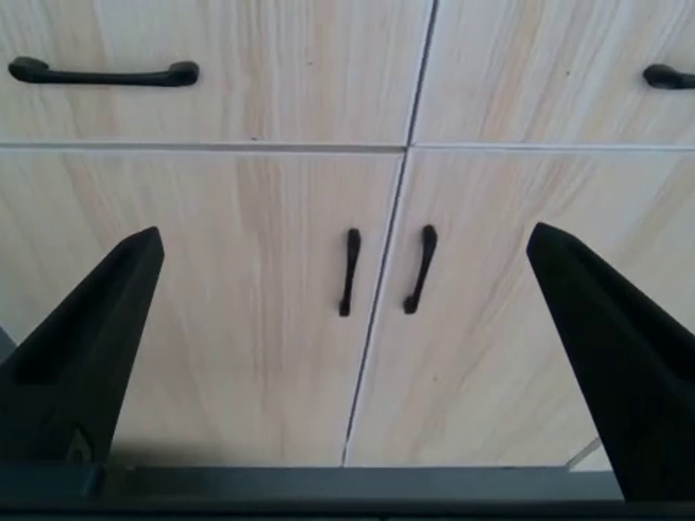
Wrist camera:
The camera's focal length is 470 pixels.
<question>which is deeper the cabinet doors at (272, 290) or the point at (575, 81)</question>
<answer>The cabinet doors at (272, 290)</answer>
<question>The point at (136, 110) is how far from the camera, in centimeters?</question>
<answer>About 36.5 centimetres</answer>
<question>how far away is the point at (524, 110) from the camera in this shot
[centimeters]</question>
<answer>About 40.7 centimetres</answer>
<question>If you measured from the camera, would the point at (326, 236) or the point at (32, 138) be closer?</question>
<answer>The point at (32, 138)</answer>
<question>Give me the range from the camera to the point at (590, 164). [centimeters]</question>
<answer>About 46.2 centimetres</answer>
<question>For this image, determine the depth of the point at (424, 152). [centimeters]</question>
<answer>About 42.4 centimetres</answer>
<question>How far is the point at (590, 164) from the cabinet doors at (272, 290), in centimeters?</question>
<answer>About 34.1 centimetres</answer>
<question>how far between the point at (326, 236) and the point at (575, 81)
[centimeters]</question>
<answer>About 25.0 centimetres</answer>
